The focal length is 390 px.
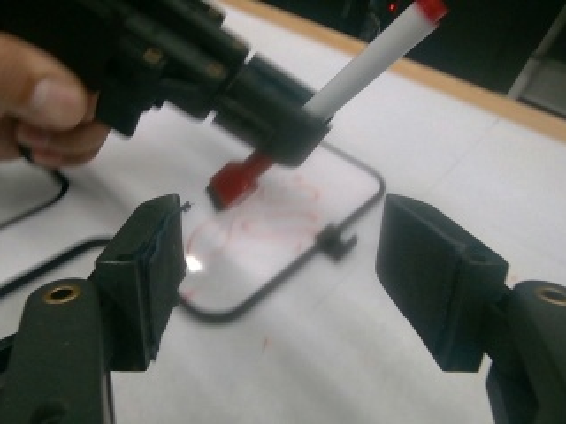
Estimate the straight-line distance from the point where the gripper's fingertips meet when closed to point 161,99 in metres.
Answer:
0.062

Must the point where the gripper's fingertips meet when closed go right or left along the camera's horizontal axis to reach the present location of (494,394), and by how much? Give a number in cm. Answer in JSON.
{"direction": "right", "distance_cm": 3.8}

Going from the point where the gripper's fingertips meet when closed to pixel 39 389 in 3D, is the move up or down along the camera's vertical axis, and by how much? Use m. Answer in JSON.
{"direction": "down", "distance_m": 0.016}

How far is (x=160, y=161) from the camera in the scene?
24.8 cm

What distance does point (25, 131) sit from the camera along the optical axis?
159 mm

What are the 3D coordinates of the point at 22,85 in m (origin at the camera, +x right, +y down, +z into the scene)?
(-0.083, -0.040, 0.114)

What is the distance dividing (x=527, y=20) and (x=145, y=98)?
1.677m

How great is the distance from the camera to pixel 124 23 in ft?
0.386

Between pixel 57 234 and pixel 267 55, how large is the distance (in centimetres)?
29.1

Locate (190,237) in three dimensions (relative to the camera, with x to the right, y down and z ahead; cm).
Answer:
(-5.0, 1.4, 20.5)

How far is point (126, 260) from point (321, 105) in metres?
0.099

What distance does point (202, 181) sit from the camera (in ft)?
0.786

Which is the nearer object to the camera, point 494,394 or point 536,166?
point 494,394

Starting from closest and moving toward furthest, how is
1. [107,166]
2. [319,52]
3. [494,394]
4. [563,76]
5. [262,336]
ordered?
[494,394], [262,336], [107,166], [319,52], [563,76]

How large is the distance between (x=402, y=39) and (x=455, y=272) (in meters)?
0.079

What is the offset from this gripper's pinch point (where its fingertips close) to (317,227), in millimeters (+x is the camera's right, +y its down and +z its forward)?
(20, 2, 111)

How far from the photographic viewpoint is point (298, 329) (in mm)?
180

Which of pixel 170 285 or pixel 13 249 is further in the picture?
pixel 13 249

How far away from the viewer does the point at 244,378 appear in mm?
160

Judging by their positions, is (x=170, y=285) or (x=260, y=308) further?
(x=260, y=308)

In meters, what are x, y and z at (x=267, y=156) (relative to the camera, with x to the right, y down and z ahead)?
(-0.006, -0.022, 0.150)

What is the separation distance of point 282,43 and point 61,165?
1.042 ft

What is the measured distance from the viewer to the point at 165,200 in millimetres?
95

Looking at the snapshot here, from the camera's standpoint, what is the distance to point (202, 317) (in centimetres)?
17.6

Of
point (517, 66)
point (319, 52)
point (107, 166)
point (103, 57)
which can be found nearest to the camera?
point (103, 57)

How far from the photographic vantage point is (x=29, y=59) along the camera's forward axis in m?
0.114

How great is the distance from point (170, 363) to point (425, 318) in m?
0.114
